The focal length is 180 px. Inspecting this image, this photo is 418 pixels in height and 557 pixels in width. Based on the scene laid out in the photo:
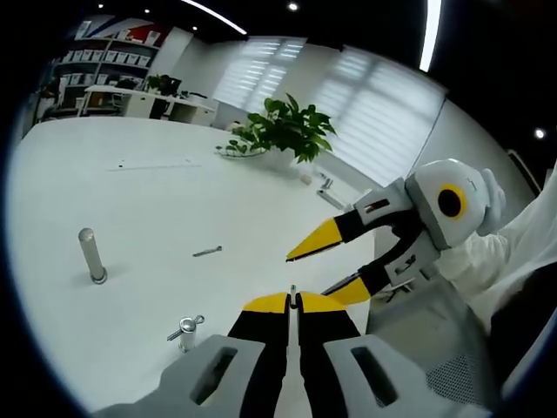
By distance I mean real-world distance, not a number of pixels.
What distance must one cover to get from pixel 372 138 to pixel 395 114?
49.4cm

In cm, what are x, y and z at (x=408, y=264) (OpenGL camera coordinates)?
(10.2, -4.5, -13.1)

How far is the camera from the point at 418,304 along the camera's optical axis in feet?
0.763

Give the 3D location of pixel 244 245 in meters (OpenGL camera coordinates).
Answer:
(-0.081, -0.057, -0.313)

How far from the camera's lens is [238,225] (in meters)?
0.353

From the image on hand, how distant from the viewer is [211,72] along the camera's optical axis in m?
3.191

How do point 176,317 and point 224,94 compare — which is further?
point 224,94

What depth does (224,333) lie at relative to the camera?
0.161m

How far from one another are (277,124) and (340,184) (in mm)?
933

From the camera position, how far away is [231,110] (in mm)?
1433

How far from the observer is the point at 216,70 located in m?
3.117

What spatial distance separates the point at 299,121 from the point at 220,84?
143.48 inches

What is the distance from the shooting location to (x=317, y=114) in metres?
0.731

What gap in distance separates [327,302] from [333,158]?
2.421m

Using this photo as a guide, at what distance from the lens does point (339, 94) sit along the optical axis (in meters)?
2.136

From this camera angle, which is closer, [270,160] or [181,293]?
[181,293]

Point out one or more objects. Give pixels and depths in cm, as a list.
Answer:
- potted plant (283, 131): 72.6 cm
- loose cotter pin (207, 252): 25.4 cm

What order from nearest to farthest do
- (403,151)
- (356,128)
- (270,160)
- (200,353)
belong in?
1. (200,353)
2. (270,160)
3. (403,151)
4. (356,128)
